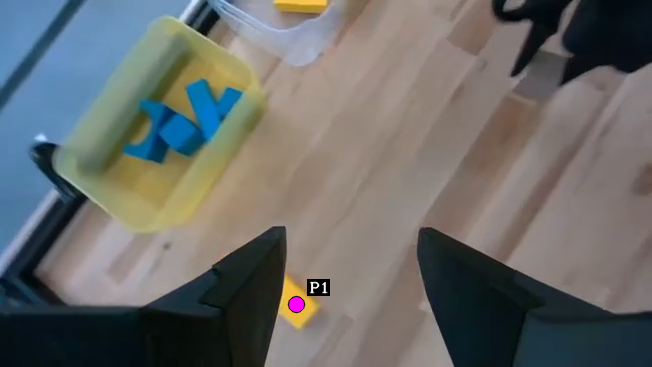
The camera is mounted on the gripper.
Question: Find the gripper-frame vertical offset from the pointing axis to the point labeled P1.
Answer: Down: 15.8 centimeters

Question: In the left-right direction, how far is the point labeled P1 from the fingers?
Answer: Left: 4.1 centimeters

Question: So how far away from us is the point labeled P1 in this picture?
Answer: 31.6 centimeters

